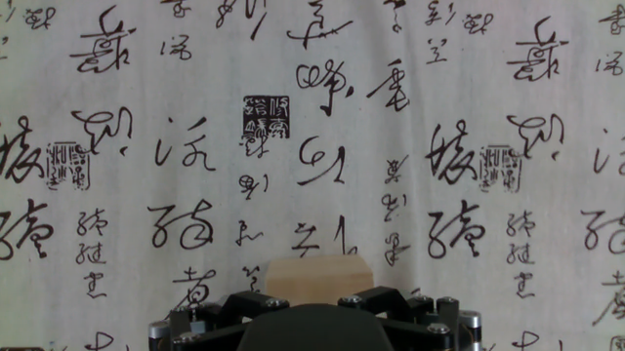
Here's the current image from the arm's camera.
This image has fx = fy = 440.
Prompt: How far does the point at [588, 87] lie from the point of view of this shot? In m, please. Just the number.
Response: 0.301

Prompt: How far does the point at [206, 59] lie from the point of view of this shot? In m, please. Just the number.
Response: 0.288

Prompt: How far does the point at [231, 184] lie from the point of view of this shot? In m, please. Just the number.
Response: 0.292

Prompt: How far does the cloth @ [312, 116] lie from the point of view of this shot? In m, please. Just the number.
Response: 0.293

